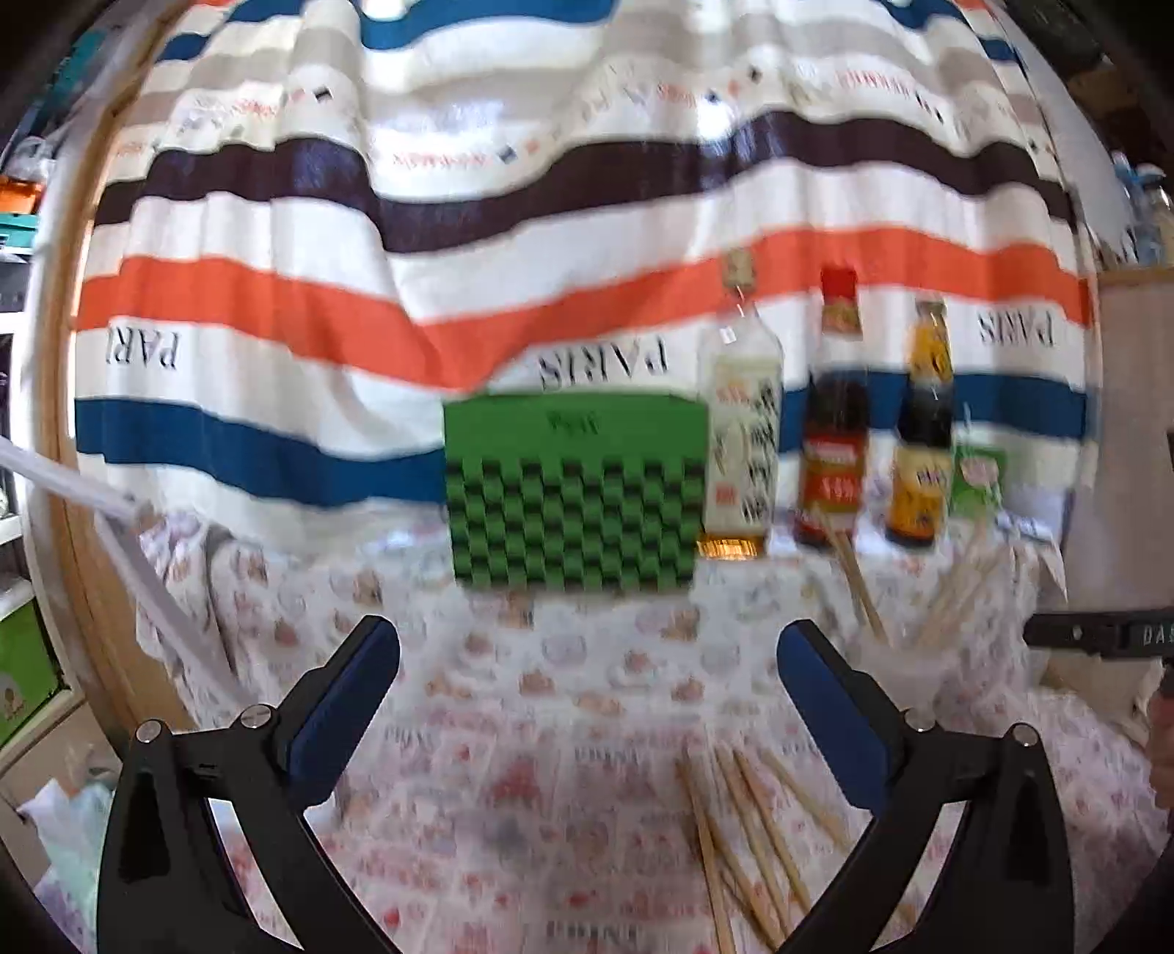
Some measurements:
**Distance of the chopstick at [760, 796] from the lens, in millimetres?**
257 millimetres

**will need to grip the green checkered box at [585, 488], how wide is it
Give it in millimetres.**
173 millimetres

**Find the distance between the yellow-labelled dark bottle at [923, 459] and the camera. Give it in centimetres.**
32.9 centimetres

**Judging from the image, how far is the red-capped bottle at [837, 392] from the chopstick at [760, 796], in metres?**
0.330 metres

